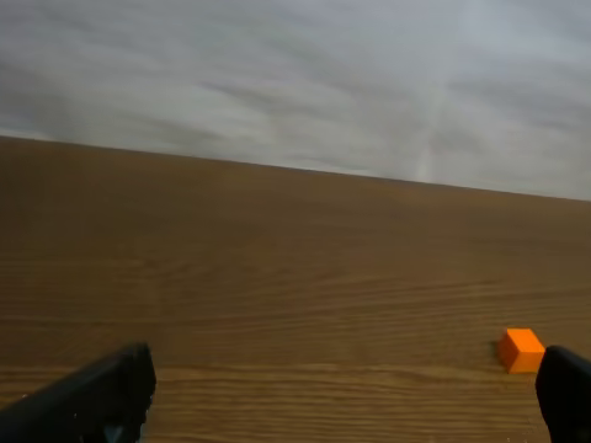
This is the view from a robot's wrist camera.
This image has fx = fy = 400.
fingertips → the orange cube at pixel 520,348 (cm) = 29.4
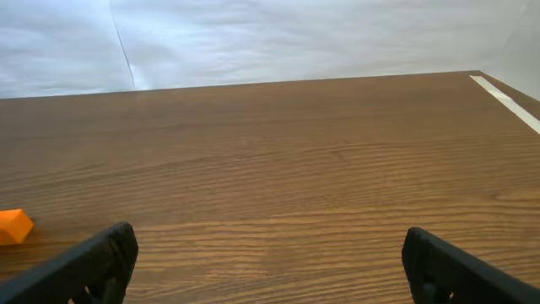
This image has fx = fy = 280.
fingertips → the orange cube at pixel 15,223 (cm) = 33.6
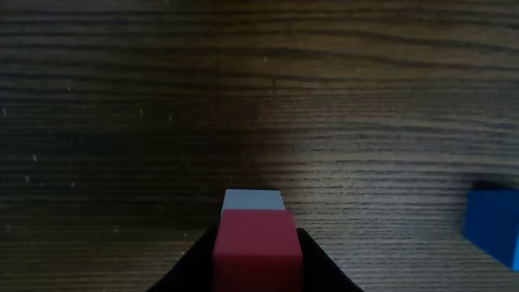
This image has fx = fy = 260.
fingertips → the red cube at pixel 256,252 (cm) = 2.7
